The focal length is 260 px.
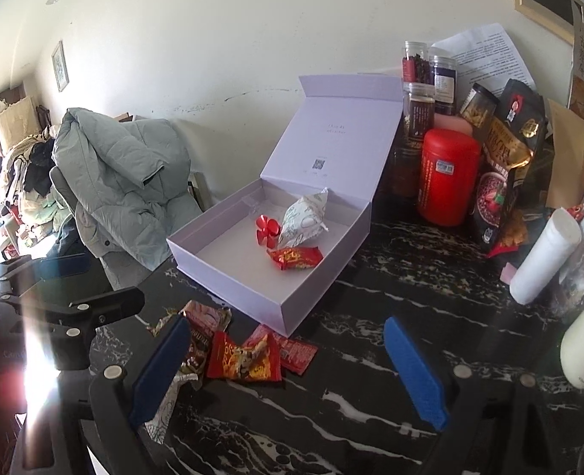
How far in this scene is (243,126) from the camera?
76.7cm

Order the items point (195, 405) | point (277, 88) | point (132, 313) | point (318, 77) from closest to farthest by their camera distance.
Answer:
1. point (132, 313)
2. point (195, 405)
3. point (318, 77)
4. point (277, 88)

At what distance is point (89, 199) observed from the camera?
61.4cm

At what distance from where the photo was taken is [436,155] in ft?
1.15

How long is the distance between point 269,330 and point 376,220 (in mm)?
271

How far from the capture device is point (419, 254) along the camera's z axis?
0.37m

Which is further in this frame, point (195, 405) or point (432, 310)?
point (432, 310)

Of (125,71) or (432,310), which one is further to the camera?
(125,71)

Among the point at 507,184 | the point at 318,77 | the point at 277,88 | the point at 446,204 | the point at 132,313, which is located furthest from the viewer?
the point at 277,88

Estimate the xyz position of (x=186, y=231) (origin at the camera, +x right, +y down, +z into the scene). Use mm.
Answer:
(-166, -10, 390)

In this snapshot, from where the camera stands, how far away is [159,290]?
36.2 centimetres

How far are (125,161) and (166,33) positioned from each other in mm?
502

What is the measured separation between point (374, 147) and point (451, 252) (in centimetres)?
21.3

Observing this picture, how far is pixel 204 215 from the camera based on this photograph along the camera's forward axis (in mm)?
412

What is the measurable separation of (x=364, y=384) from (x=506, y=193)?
328 mm

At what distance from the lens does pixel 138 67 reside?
790 millimetres

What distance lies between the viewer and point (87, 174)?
0.61 metres

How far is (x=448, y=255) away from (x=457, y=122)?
253 mm

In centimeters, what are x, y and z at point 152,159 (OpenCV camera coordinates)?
(-46.8, -26.3, 76.4)

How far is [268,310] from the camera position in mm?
271

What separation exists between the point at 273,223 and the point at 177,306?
18.6 cm

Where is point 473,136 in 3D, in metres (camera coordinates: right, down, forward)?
(0.352, -0.198, 0.391)
